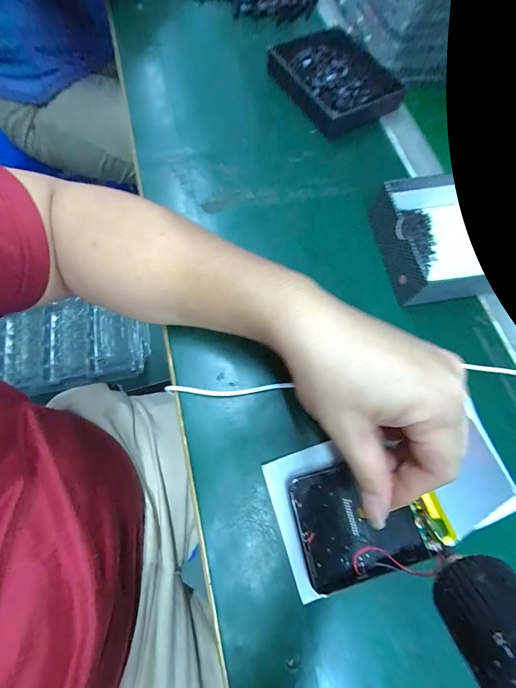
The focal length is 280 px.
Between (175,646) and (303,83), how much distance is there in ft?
2.23

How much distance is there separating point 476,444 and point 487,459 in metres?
0.01

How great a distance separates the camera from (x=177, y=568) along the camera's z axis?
0.35m

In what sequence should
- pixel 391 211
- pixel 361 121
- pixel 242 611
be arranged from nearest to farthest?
pixel 242 611, pixel 391 211, pixel 361 121

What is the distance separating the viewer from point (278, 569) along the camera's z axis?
0.20 meters

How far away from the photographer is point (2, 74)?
50.9 centimetres

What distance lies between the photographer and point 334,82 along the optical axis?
1.132ft

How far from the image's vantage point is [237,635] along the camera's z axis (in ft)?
0.60

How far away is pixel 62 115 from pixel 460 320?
0.75m

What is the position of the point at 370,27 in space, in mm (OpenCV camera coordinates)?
(138, -391, 342)

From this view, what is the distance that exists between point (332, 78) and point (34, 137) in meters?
0.63

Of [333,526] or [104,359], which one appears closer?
[333,526]

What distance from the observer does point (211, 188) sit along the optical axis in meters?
0.29

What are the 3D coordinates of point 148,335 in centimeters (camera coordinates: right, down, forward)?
(-22.5, -1.8, 57.1)

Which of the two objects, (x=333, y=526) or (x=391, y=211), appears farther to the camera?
(x=391, y=211)

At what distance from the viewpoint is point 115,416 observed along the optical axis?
374mm

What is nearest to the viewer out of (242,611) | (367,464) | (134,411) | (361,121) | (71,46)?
(367,464)

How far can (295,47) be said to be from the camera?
354 mm

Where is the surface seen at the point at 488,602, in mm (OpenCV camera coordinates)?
(77, 86, 92)

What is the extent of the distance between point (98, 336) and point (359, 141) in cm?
53.6

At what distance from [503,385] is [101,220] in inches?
13.85

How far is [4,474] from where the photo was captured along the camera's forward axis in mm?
202

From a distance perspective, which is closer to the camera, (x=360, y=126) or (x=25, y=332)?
(x=360, y=126)
